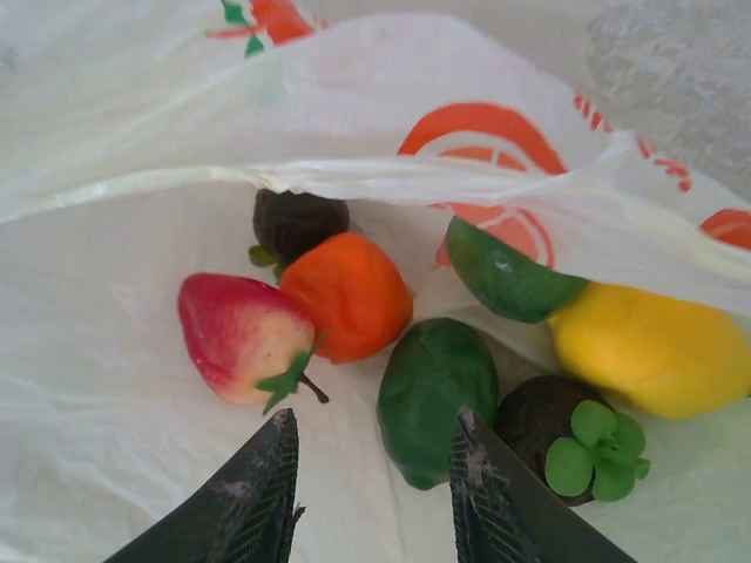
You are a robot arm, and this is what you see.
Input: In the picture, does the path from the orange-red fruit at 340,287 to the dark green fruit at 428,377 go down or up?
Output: down
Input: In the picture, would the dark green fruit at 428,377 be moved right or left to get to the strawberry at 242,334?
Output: left
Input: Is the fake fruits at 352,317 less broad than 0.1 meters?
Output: yes
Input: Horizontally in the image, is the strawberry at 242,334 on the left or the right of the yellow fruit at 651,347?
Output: left
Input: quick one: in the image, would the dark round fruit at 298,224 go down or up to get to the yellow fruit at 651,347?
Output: down
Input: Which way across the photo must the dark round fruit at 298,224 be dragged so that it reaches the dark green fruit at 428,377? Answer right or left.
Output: right
